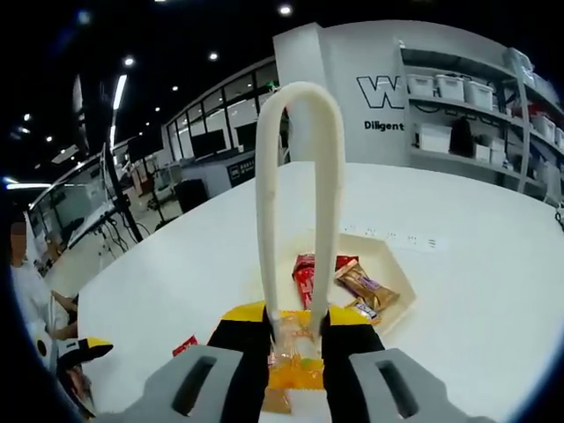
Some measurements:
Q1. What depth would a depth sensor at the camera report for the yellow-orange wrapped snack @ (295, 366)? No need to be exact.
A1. 0.1 m

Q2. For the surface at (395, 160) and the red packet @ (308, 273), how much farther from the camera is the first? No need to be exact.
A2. 1.8 m

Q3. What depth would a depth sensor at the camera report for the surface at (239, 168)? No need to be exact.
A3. 2.1 m

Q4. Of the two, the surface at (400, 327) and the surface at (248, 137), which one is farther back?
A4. the surface at (248, 137)

